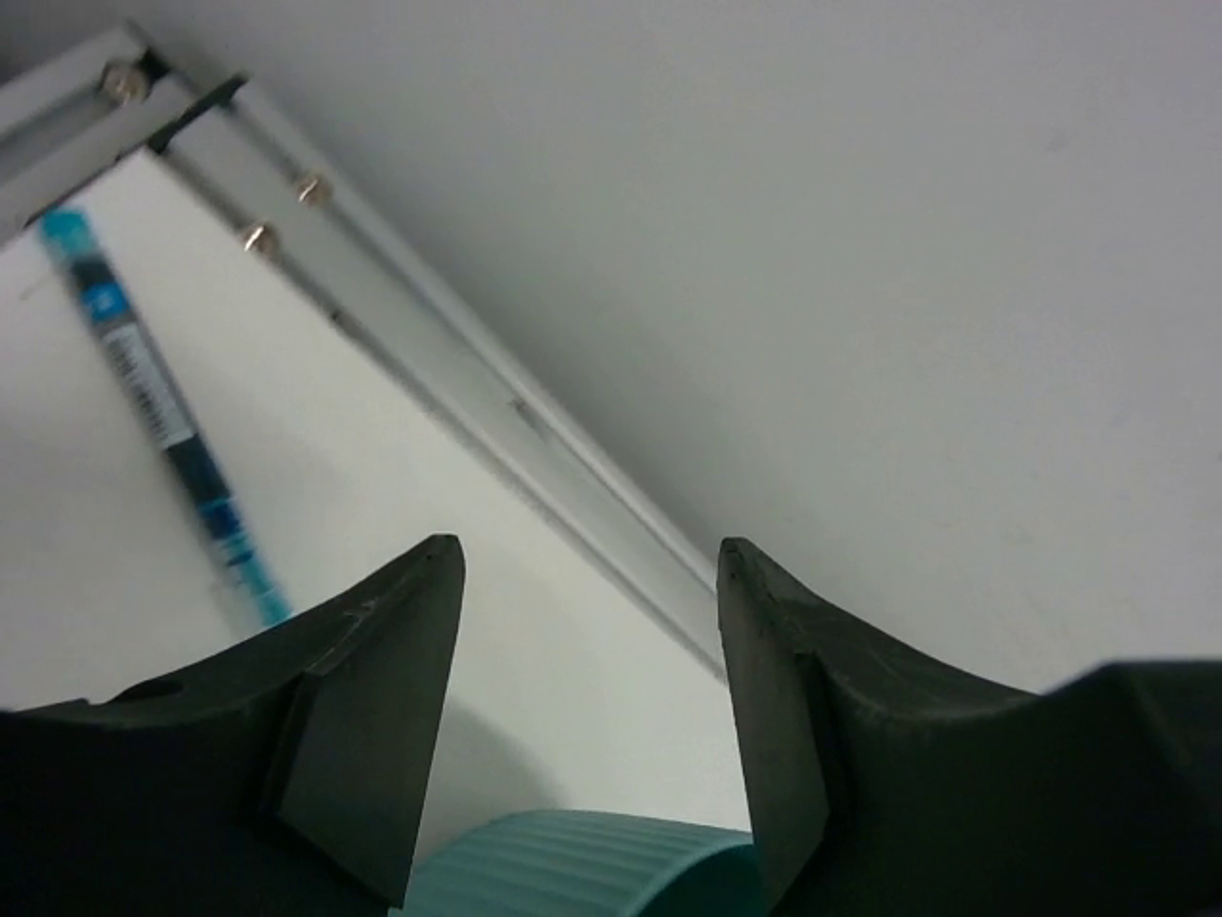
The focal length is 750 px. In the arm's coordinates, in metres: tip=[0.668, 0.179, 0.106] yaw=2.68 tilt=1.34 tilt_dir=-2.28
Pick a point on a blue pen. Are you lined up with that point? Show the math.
Blue pen: pixel (125, 339)
Going straight down, the gripper lands at: (349, 608)
Error right in the image ≈ -0.070 m
Error up in the image ≈ 0.057 m
Image right, in the arm's axes = (cos(yaw), sin(yaw)) = (cos(2.68), sin(2.68)) = (-0.895, 0.445)
Image up, in the arm's axes = (-sin(yaw), cos(yaw)) = (-0.445, -0.895)
Move = error right * image right + error up * image up = -0.070 * (-0.895, 0.445) + 0.057 * (-0.445, -0.895) = (0.037, -0.082) m
Target = tip + move = (0.668, 0.179) + (0.037, -0.082) = (0.705, 0.097) m
Length of the move = sqrt(0.037^2 + (-0.082)^2) = 0.090 m
Lined up (within 0.02 m)? 0.090 >= 0.02, so no
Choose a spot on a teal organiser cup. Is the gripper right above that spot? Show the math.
Teal organiser cup: pixel (531, 864)
Going straight down, the gripper lands at: (349, 608)
Error right in the image ≈ 0.026 m
Error up in the image ≈ -0.063 m
Image right, in the arm's axes = (cos(yaw), sin(yaw)) = (cos(2.68), sin(2.68)) = (-0.895, 0.445)
Image up, in the arm's axes = (-sin(yaw), cos(yaw)) = (-0.445, -0.895)
Move = error right * image right + error up * image up = 0.026 * (-0.895, 0.445) + (-0.063) * (-0.445, -0.895) = (0.005, 0.068) m
Target = tip + move = (0.668, 0.179) + (0.005, 0.068) = (0.673, 0.247) m
Length of the move = sqrt(0.005^2 + 0.068^2) = 0.068 m
Lined up (within 0.02 m)? 0.068 >= 0.02, so no
